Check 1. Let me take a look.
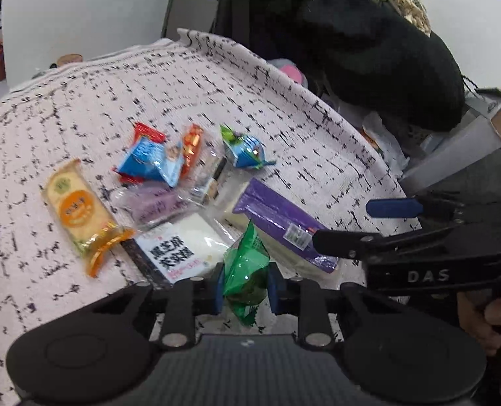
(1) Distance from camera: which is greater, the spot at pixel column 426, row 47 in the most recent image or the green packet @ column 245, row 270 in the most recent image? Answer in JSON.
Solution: {"answer": "spot at pixel column 426, row 47 in the most recent image"}
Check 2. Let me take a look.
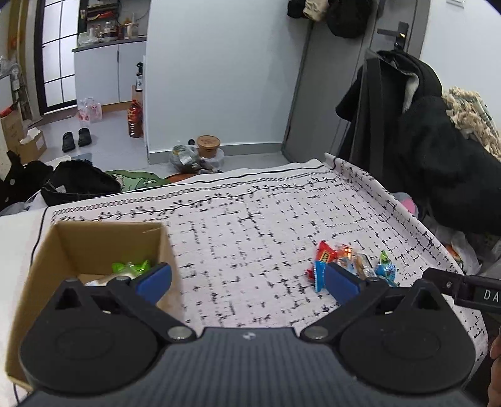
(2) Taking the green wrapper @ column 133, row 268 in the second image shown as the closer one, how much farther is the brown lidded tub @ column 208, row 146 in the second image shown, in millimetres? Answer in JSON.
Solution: {"answer_mm": 967}
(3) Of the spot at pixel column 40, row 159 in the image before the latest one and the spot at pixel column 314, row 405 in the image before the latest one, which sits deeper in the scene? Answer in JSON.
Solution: {"answer": "spot at pixel column 40, row 159 in the image before the latest one"}
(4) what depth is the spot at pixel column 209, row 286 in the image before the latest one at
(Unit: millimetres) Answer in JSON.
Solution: {"answer_mm": 99}
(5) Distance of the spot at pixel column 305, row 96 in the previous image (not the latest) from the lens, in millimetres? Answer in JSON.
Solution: {"answer_mm": 294}
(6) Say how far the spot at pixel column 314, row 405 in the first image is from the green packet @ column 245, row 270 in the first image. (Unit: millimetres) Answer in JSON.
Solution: {"answer_mm": 87}
